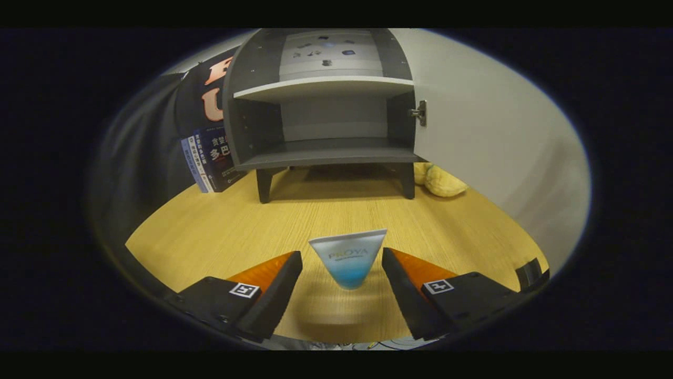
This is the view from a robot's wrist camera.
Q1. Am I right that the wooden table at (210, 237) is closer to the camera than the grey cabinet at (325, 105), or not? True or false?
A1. true

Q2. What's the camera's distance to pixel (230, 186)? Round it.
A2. about 46cm

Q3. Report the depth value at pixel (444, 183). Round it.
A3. about 31cm

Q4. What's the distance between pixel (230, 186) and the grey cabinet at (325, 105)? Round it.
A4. about 41cm

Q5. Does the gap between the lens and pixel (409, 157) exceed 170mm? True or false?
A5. true

